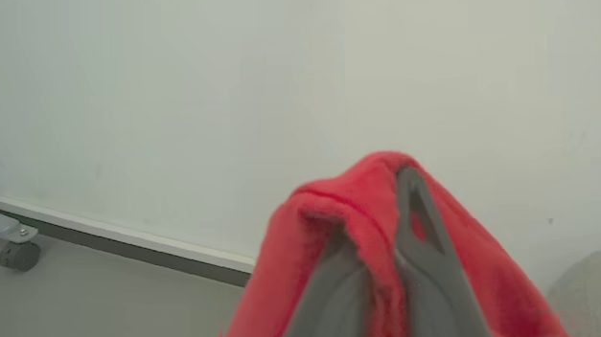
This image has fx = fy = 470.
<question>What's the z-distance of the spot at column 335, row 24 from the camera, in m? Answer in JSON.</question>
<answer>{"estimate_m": 0.589}</answer>
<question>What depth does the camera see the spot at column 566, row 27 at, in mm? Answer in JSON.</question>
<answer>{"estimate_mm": 460}</answer>
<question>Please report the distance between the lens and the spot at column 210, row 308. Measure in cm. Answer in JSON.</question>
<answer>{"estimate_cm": 85.7}</answer>
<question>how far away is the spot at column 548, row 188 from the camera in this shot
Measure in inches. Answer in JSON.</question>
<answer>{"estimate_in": 21.3}</answer>
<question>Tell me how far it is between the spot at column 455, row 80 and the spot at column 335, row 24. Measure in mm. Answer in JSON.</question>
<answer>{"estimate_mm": 166}</answer>
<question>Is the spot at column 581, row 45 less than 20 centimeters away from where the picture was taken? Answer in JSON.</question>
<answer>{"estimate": false}</answer>
